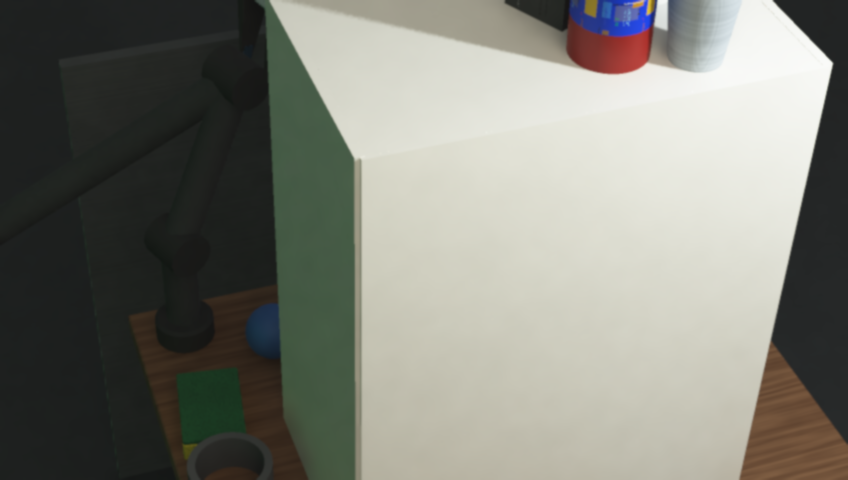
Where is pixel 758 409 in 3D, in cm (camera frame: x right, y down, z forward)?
(39.7, 20.1, 193.2)

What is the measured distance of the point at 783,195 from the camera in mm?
1544

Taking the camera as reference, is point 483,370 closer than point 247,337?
Yes

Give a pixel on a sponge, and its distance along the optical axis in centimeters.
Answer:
(209, 405), 187.1 centimeters

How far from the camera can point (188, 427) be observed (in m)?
1.844

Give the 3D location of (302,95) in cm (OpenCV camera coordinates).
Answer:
(-11.0, -13.0, 146.8)

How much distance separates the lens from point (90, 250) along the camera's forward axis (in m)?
2.333

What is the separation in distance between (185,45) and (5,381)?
2.969 feet

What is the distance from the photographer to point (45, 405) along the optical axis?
9.079ft

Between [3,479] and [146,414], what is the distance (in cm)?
27.5

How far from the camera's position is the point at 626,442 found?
1.700 m

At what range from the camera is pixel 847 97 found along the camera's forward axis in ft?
11.562

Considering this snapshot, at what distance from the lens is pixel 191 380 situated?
1901mm

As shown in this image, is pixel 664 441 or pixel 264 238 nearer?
pixel 664 441

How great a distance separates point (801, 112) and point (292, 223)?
507 mm

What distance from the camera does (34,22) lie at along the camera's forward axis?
367.0 centimetres

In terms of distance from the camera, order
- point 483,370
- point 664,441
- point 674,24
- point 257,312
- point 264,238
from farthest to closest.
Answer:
point 264,238 → point 257,312 → point 664,441 → point 483,370 → point 674,24

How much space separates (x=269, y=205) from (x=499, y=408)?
881mm
